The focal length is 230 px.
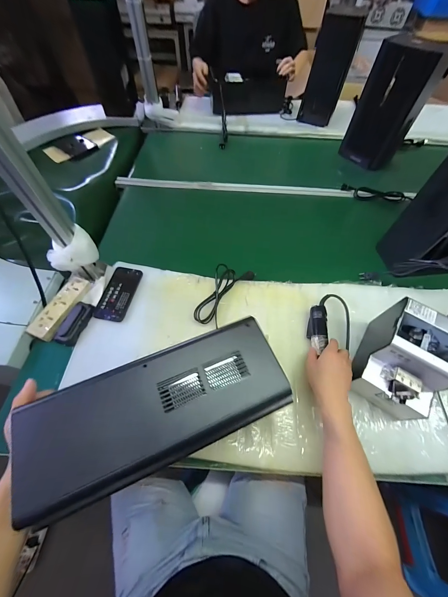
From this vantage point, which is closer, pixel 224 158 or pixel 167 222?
pixel 167 222

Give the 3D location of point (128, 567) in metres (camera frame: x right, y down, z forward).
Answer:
(-0.183, 0.517, 0.452)

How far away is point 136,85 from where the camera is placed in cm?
115.0

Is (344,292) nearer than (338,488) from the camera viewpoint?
No

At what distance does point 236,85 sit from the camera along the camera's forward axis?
3.766 feet

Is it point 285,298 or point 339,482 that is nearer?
point 339,482

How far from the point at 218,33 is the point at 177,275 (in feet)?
4.77

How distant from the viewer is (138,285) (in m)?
0.63

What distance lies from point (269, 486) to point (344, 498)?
0.703 ft

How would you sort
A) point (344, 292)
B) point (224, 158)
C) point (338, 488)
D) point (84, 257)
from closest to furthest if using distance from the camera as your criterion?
point (338, 488) < point (84, 257) < point (344, 292) < point (224, 158)

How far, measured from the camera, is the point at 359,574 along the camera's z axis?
30.1 cm

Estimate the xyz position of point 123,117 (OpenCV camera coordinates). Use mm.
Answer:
(-463, -837, 1083)

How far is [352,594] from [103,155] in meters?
1.38

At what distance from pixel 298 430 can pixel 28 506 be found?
0.43 metres

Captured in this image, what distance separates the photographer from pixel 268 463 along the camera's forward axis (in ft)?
1.46

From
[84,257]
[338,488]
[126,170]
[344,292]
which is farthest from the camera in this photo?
[126,170]

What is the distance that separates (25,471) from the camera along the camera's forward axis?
27.4cm

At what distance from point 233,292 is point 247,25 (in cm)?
145.7

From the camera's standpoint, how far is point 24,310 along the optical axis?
0.72 meters

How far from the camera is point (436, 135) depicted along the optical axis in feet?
4.61

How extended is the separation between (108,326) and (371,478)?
58.7 cm

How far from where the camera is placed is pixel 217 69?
130.8 centimetres

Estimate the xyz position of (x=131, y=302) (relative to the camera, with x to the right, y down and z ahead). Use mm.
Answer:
(-238, 11, 601)
